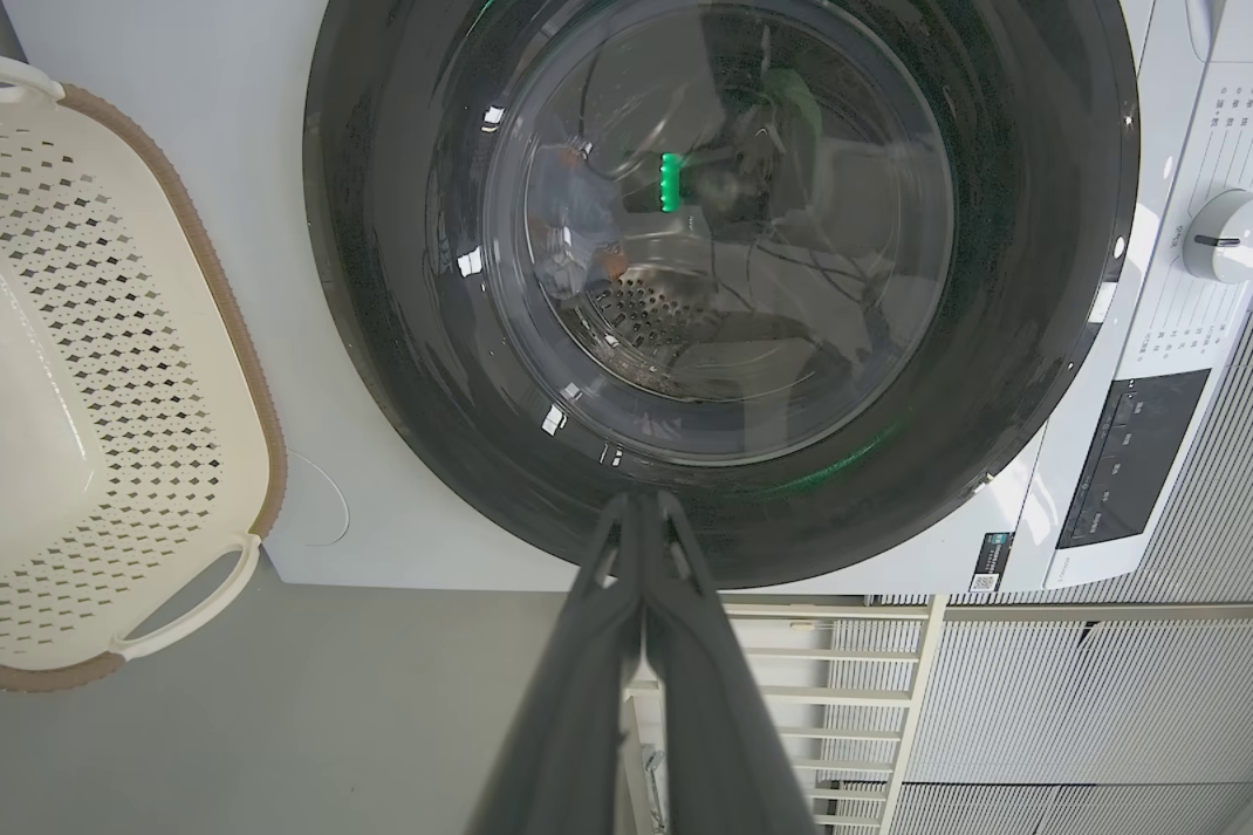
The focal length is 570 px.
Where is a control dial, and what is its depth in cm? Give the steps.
Location: (1234, 238)
Edge pixels: (1223, 281), (1246, 191)
Size in the image = sqrt((1246 - 1223)^2 + (281 - 191)^2) = 93 px
True size ≈ 5.1 cm
Distance from the camera = focal length * true size / size in the image = 570 * 5.1 / 93 = 31.3 cm
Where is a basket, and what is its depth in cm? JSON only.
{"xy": [100, 454], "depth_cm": 39.8}
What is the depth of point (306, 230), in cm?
37.2
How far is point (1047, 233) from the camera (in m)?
0.299
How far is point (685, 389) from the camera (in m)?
0.426
